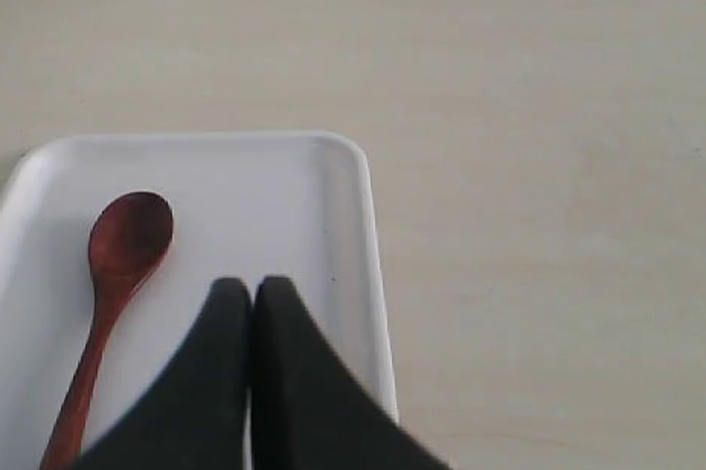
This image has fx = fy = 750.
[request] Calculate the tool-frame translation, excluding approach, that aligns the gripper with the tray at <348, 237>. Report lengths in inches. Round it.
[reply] right: 2 inches / down: 4 inches
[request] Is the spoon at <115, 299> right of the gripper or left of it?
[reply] left
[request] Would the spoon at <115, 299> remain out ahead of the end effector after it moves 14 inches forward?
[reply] no
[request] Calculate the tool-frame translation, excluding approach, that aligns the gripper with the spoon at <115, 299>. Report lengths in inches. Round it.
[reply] left: 2 inches / down: 5 inches
